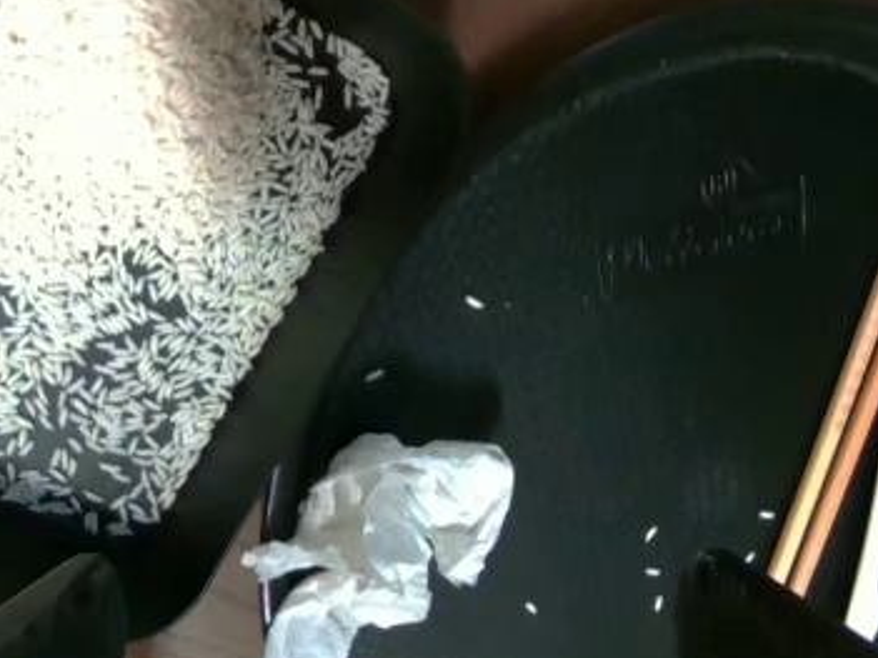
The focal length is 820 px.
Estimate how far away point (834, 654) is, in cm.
6.7
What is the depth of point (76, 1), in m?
0.211
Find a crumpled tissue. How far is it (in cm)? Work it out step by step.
Pixel: (386, 544)
Edge pixels: (268, 635), (493, 443)
Apparent span = sqrt((493 - 268)^2 + (635 - 443)^2) = 296 px
Physical span: about 9.0 cm
Depth = focal length * physical span / apparent span = 820 * 9.0 / 296 = 24.9 cm
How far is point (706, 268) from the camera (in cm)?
29.1
